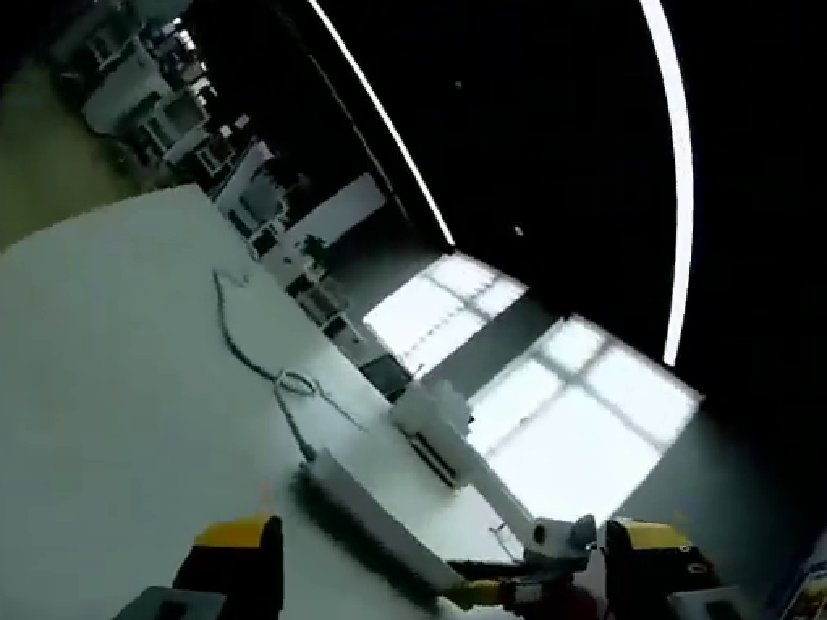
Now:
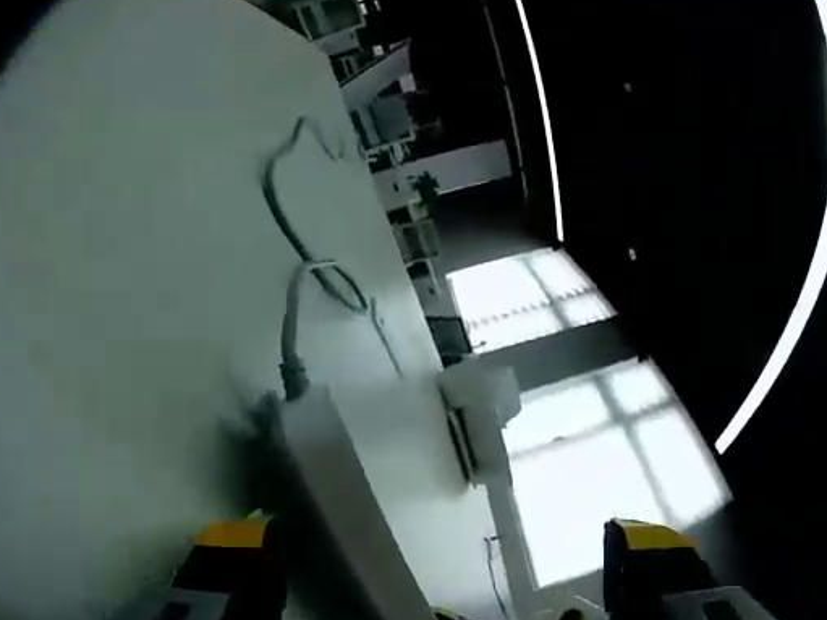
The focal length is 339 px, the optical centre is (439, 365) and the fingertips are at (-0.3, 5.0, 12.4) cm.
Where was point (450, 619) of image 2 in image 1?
[459, 563]
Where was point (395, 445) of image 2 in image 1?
[385, 481]
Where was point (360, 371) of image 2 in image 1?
[332, 434]
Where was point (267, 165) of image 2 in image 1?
[221, 327]
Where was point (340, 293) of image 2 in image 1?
[297, 388]
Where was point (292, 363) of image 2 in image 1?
[304, 444]
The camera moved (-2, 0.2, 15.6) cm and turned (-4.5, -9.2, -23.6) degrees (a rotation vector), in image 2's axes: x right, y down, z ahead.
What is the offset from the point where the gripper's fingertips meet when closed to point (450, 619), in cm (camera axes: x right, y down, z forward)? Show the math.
Match in image 1: (459, 563)
Lens distortion: too large to triangulate
Estimated depth ≈ 22.6 cm
Right of the camera ≈ 0.9 cm
Down from the camera ≈ 21.2 cm
Offset = (right, down, depth) - fingertips = (0.9, 21.2, 22.6) - (-0.3, 5.0, 12.4) = (1.2, 16.2, 10.2) cm
Between the fingers? no
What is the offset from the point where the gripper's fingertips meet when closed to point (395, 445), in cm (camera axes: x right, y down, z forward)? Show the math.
Match in image 1: (385, 481)
Lens distortion: too large to triangulate
Estimated depth ≈ 37.0 cm
Right of the camera ≈ -4.9 cm
Down from the camera ≈ 9.0 cm
Offset = (right, down, depth) - fingertips = (-4.9, 9.0, 37.0) - (-0.3, 5.0, 12.4) = (-4.6, 4.0, 24.6) cm
Between the fingers? no
